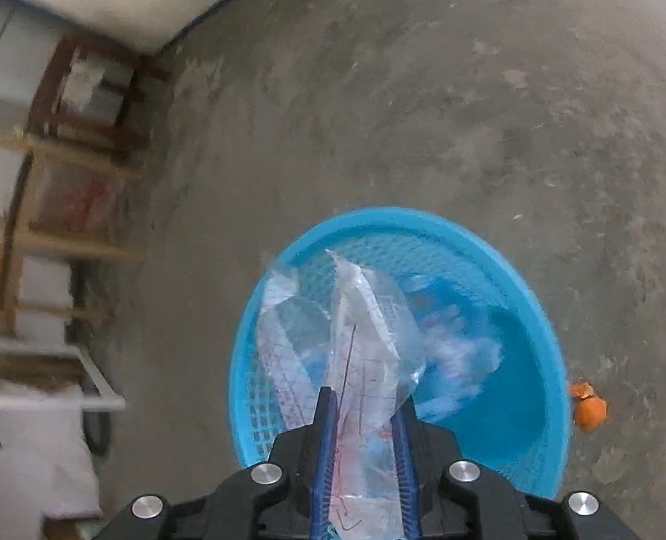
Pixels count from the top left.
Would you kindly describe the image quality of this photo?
Somewhat soft and blurry, with dull lighting
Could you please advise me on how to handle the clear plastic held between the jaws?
Keep a steady grip on it and move slowly, as thin plastic can slip or snag.
I want to know how far the concrete floor @ (557, 106) is from the camera.
0.349 m or so.
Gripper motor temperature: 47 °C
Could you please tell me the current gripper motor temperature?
The gripper motor temperature is 47 °C.
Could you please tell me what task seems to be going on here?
Putting plastic into or taking it from a basket
